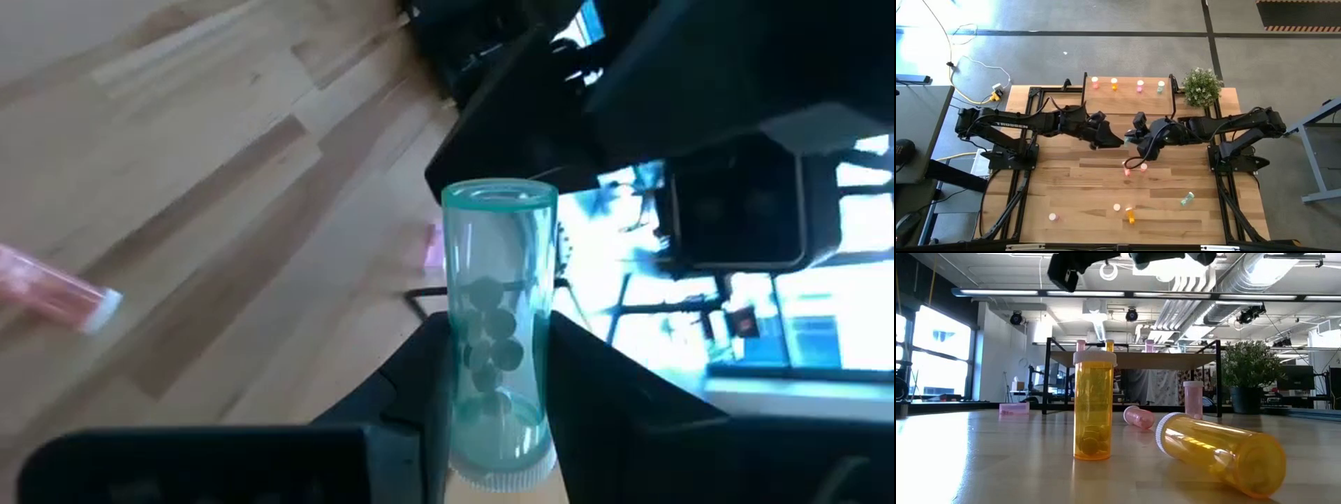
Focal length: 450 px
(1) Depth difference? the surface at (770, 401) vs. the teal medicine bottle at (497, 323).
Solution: 418.4 centimeters
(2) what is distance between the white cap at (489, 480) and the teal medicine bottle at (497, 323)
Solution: 3.6 centimeters
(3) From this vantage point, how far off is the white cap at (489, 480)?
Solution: 9.9 centimeters
